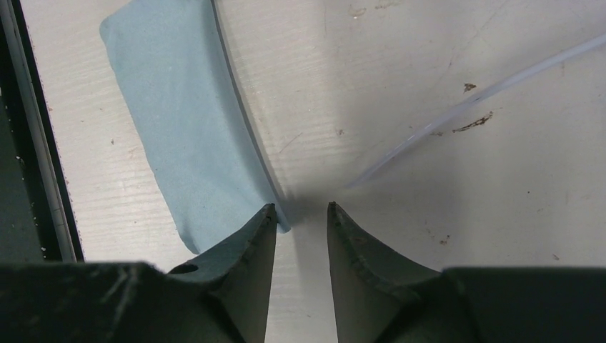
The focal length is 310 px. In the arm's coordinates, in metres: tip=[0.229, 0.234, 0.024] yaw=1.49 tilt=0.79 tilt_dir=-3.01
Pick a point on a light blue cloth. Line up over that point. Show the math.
Light blue cloth: at (186, 121)
Going straight down, the gripper lands at: (305, 206)
Gap right in the image ≈ -0.066 m
Gap up in the image ≈ 0.045 m
Image right, in the arm's axes = (cos(yaw), sin(yaw)) = (cos(1.49), sin(1.49)) = (0.081, 0.997)
Image up, in the arm's axes = (-sin(yaw), cos(yaw)) = (-0.997, 0.081)
Move = gap right × image right + gap up × image up = -0.066 × (0.081, 0.997) + 0.045 × (-0.997, 0.081) = (-0.050, -0.062) m
Goal = tip + move = (0.229, 0.234) + (-0.050, -0.062) = (0.179, 0.172) m
Length of the move = √((-0.050)² + (-0.062)²) = 0.080 m
Lined up before the move (within 0.02 m)? 0.080 ≥ 0.02, so no
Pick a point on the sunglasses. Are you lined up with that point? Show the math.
Sunglasses: at (472, 96)
Going straight down, the gripper lands at: (305, 206)
Gap right in the image ≈ 0.076 m
Gap up in the image ≈ 0.053 m
Image right, in the arm's axes = (cos(yaw), sin(yaw)) = (cos(1.49), sin(1.49)) = (0.081, 0.997)
Image up, in the arm's axes = (-sin(yaw), cos(yaw)) = (-0.997, 0.081)
Move = gap right × image right + gap up × image up = 0.076 × (0.081, 0.997) + 0.053 × (-0.997, 0.081) = (-0.047, 0.080) m
Goal = tip + move = (0.229, 0.234) + (-0.047, 0.080) = (0.182, 0.314) m
Length of the move = √((-0.047)² + 0.080²) = 0.093 m
Lined up (within 0.02 m)? 0.093 ≥ 0.02, so no
